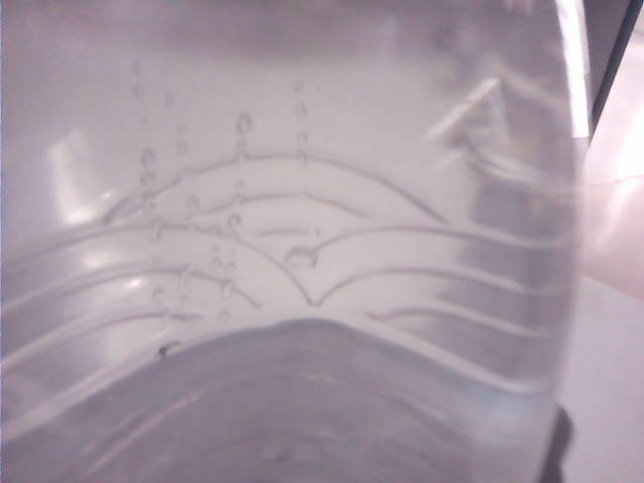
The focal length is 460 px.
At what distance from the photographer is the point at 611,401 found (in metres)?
0.240

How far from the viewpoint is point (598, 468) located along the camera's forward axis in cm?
20.8

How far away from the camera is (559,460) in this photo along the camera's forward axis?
211 millimetres

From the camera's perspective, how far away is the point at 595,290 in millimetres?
319

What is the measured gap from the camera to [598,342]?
10.87 inches

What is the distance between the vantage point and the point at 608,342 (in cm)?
27.6

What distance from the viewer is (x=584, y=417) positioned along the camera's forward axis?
0.759 feet
